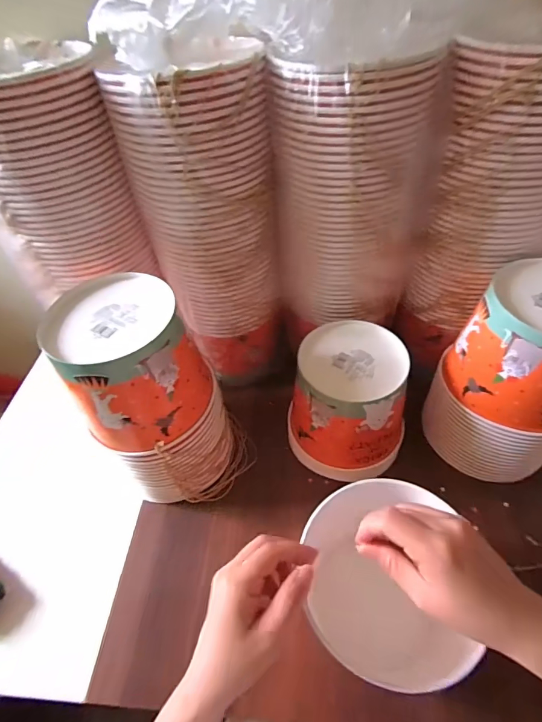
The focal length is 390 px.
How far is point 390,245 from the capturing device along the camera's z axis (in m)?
0.445

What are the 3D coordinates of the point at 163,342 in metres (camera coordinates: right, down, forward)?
(-0.103, -0.018, 0.369)

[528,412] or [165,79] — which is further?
[528,412]

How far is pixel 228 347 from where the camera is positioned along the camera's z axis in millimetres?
578

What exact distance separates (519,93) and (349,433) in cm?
36.1

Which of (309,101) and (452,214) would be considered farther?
(452,214)

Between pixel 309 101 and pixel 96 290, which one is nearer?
pixel 309 101

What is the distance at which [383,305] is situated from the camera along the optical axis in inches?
20.11

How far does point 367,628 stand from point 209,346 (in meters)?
0.408

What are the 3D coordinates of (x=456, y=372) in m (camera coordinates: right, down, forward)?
(0.224, 0.014, 0.465)

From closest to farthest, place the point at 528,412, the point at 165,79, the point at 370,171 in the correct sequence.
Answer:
the point at 165,79 < the point at 370,171 < the point at 528,412

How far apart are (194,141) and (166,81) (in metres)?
0.050

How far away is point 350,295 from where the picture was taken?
0.490 meters

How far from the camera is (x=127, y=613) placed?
44.1 centimetres

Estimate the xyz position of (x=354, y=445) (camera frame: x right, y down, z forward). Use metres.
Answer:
(0.102, 0.103, 0.471)

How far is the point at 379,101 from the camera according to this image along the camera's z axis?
0.336 m

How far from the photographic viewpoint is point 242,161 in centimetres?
39.6

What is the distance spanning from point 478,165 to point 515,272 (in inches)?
4.69

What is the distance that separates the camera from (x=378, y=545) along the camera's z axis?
284mm

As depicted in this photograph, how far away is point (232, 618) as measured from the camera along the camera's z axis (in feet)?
0.874

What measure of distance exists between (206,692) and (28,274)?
0.466 metres

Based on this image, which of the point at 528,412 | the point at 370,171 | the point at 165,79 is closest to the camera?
the point at 165,79

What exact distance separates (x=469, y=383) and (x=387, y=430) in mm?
110
